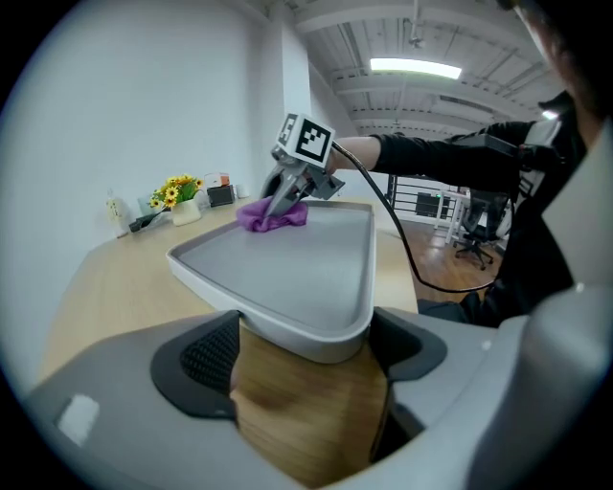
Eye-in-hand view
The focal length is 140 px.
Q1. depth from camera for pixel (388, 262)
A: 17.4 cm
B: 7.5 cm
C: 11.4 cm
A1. A

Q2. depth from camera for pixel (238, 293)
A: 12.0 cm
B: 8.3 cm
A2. A

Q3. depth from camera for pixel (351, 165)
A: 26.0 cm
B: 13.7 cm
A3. A

